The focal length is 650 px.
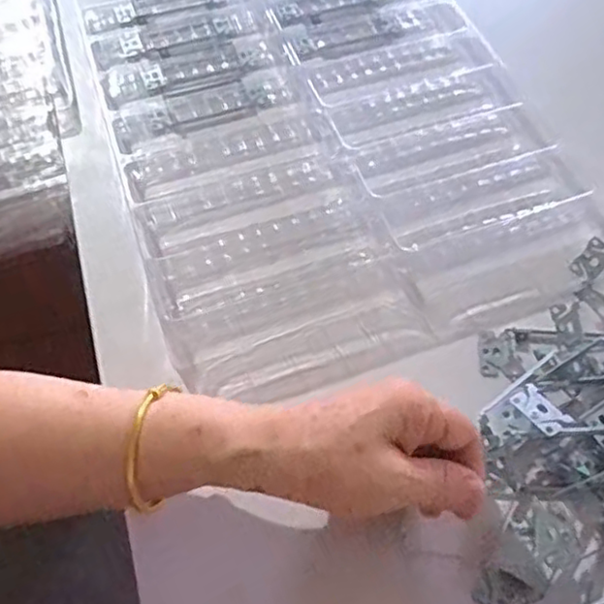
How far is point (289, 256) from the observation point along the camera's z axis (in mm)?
487

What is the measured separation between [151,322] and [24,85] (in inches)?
10.68

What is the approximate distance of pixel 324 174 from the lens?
0.520 meters

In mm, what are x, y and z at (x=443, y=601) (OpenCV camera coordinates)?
(79, 166, 365)

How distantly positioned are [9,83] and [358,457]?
46.9 cm

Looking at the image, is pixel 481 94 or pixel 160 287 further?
pixel 481 94

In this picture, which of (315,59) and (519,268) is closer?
(519,268)

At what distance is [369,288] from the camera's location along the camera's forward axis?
1.534 ft

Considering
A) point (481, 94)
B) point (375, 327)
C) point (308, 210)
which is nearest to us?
point (375, 327)

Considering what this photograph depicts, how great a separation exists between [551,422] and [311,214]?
0.766 ft

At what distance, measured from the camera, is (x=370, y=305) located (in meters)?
0.462

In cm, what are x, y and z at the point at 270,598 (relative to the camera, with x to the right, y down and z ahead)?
(-1.7, 16.6, 37.1)

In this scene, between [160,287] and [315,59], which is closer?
[160,287]

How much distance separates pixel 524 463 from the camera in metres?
0.400

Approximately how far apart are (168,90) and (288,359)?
0.279 meters

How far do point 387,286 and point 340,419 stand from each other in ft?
0.551

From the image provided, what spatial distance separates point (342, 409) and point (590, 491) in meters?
0.178

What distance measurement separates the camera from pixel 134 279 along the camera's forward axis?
0.482m

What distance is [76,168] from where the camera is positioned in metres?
0.537

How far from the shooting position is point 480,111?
55.2 cm

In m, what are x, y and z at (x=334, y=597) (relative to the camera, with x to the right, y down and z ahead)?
(0.019, 0.166, 0.372)

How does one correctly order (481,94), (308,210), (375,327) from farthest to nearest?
(481,94) > (308,210) > (375,327)

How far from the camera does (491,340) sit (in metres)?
0.444
